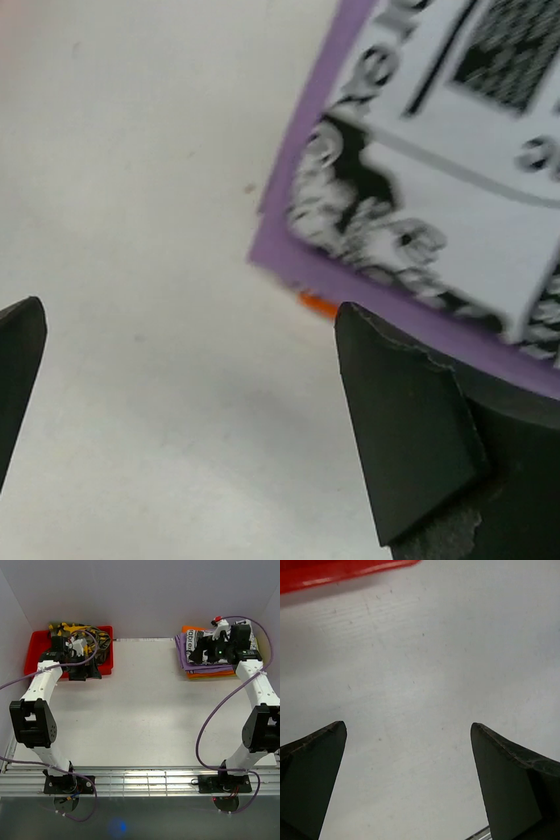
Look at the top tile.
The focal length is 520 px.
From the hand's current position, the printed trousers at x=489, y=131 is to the right.
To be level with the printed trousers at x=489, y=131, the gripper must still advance 118 mm.
